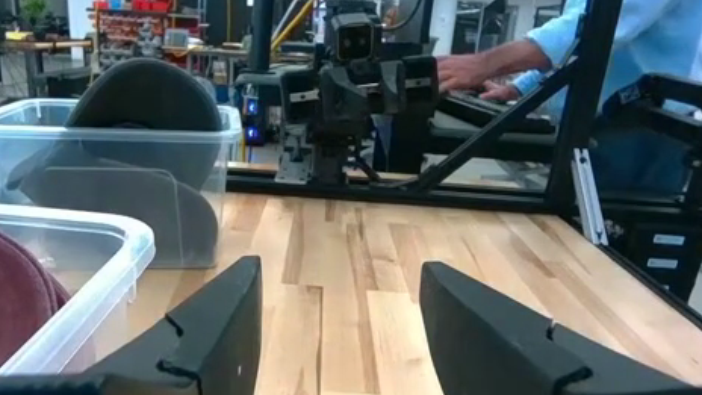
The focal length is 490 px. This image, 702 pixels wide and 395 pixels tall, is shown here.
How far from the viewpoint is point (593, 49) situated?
2.310 feet

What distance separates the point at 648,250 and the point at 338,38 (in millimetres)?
595

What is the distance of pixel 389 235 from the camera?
2.114ft

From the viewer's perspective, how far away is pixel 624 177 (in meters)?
0.884

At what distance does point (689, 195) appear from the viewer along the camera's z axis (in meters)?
0.799

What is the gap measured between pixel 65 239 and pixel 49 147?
0.280 m

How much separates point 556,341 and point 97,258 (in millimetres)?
241

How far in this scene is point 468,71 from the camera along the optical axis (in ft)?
2.738

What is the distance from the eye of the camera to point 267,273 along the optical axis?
515 millimetres

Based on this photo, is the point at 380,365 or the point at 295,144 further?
the point at 295,144

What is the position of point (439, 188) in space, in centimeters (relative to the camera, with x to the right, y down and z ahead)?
(14.3, -1.5, 82.3)

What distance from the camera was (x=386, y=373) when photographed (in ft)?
1.285

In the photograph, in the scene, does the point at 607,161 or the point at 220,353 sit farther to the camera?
the point at 607,161

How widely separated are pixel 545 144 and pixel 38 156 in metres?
0.714

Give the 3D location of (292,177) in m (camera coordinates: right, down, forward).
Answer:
(-0.093, -0.031, 0.767)

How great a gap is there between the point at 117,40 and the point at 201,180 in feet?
13.034

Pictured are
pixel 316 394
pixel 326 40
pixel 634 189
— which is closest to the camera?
pixel 316 394

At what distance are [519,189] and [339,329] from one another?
48.9 cm

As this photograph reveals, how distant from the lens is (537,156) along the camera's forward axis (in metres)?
0.821

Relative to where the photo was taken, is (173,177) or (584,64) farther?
(584,64)

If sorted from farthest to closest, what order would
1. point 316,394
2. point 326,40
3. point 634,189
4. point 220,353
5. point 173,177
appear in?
point 634,189
point 326,40
point 173,177
point 316,394
point 220,353

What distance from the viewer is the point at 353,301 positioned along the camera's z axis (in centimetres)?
48.4

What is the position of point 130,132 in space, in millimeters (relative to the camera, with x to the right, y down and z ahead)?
(-218, -64, 465)
